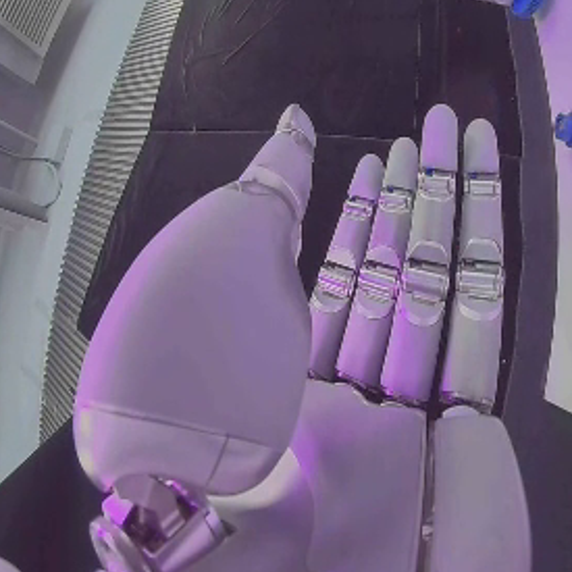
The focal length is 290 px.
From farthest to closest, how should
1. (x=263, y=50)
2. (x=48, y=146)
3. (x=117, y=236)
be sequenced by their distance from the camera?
(x=48, y=146) → (x=117, y=236) → (x=263, y=50)

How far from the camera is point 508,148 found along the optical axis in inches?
19.75

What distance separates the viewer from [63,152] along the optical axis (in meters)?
1.194

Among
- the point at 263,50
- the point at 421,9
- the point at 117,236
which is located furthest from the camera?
the point at 117,236

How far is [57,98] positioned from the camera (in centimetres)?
125.4

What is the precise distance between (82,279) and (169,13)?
1063 millimetres

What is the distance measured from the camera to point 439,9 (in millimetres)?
546

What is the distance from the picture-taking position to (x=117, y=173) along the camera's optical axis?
1.011 m

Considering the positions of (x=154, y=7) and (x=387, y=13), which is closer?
(x=387, y=13)

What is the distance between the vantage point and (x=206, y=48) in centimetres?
85.4

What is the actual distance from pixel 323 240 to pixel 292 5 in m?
0.639

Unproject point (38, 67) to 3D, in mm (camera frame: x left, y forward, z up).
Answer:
(1640, 1166, 1055)

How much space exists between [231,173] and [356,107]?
0.384m

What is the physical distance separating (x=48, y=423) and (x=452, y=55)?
2037 millimetres

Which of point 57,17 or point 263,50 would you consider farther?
point 57,17

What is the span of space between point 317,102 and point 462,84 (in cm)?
38.7

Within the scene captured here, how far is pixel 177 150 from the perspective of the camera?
87.1cm

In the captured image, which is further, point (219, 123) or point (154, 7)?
point (154, 7)

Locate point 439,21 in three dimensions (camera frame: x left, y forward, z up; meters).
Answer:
(-0.427, 0.548, 0.543)

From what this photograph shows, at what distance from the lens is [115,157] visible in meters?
1.029

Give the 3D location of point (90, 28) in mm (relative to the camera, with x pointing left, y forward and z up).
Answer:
(1271, 1210, 1260)

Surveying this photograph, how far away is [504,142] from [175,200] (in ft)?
3.092

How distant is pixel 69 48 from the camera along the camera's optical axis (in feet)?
4.119
